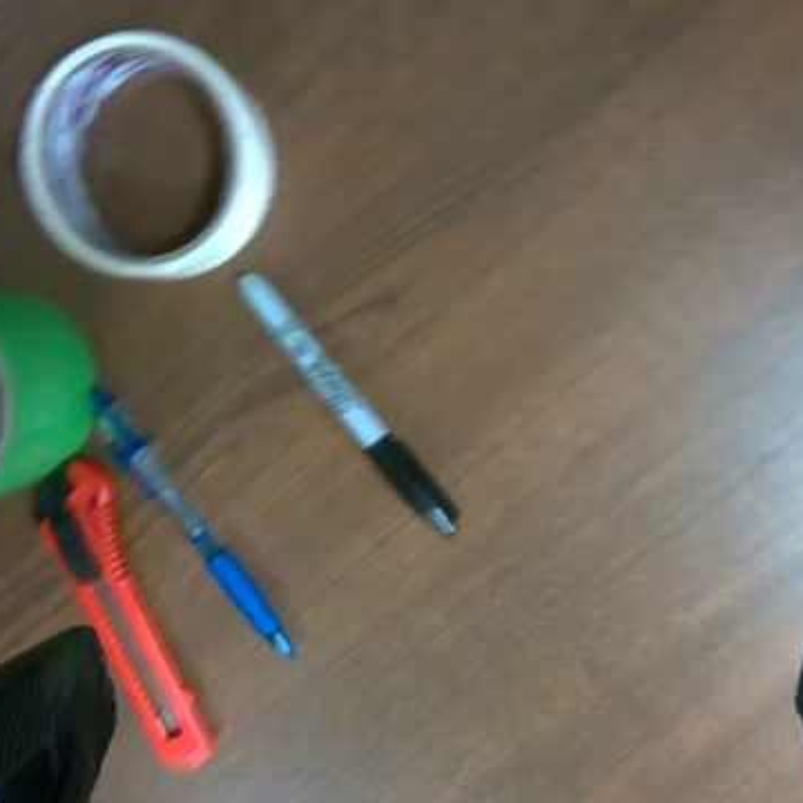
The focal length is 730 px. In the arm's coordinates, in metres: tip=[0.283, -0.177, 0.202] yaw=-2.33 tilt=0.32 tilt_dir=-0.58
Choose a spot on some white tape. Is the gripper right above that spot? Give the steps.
White tape: at (134, 54)
Going straight down, the gripper lands at: (495, 426)
Error right in the image ≈ -0.140 m
Error up in the image ≈ 0.147 m
Image right, in the arm's axes = (cos(yaw), sin(yaw)) = (cos(-2.33), sin(-2.33)) = (-0.688, -0.725)
Image up, in the arm's axes = (-sin(yaw), cos(yaw)) = (0.725, -0.688)
Move = error right * image right + error up * image up = -0.140 * (-0.688, -0.725) + 0.147 * (0.725, -0.688) = (0.203, 0.000) m
Goal = tip + move = (0.283, -0.177) + (0.203, 0.000) = (0.486, -0.177) m
Length of the move = sqrt(0.203^2 + 0.000^2) = 0.203 m
Lined up (within 0.02 m)? 0.203 >= 0.02, so no
